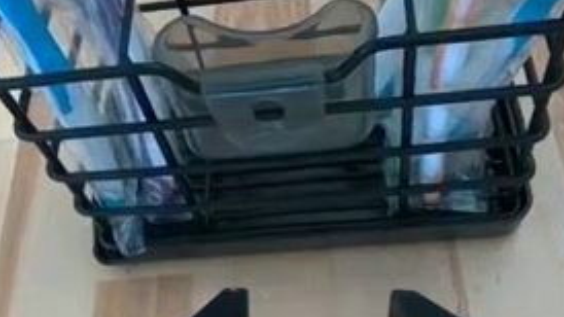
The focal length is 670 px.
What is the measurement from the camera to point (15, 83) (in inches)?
6.74

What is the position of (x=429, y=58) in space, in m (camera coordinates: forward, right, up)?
(0.173, 0.037, 0.025)

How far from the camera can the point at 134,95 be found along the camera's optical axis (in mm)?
178

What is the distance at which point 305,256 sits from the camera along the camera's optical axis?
0.242m

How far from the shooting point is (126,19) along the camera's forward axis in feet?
0.577

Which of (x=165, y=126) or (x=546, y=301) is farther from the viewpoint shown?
(x=546, y=301)

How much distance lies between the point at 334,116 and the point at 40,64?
81 millimetres

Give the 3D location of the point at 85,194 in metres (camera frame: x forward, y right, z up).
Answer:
(0.224, -0.066, -0.012)

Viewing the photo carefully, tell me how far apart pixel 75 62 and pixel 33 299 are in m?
0.107

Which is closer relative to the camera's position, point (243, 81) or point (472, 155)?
point (243, 81)

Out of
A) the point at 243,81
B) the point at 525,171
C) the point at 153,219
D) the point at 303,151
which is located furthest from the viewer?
the point at 153,219

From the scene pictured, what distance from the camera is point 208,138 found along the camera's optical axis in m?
0.195

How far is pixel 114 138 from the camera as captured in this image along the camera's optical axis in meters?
0.196

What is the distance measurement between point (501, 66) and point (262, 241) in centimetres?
10.4

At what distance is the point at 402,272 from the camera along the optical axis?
0.234 metres

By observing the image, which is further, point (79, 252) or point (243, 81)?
point (79, 252)

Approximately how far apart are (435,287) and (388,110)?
0.076 meters

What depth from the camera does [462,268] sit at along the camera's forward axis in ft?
0.761

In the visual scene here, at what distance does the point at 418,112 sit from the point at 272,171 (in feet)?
0.183

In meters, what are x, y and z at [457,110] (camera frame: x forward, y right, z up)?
(0.188, 0.048, 0.013)

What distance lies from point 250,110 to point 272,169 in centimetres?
4.1

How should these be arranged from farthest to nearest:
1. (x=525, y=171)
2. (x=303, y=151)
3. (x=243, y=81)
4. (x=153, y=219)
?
(x=153, y=219)
(x=525, y=171)
(x=303, y=151)
(x=243, y=81)

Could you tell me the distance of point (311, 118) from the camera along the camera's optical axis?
17.9 centimetres
